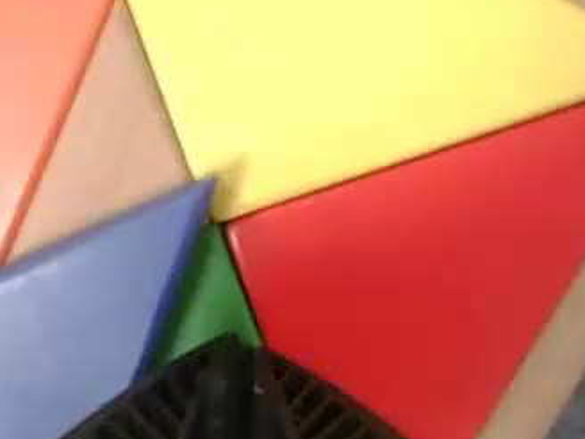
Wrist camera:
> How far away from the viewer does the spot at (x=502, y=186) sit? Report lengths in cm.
~11.4 cm
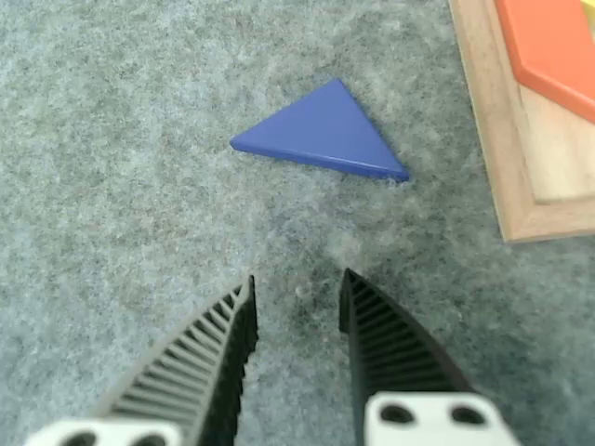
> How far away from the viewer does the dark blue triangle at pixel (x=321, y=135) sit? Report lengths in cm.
~16.2 cm
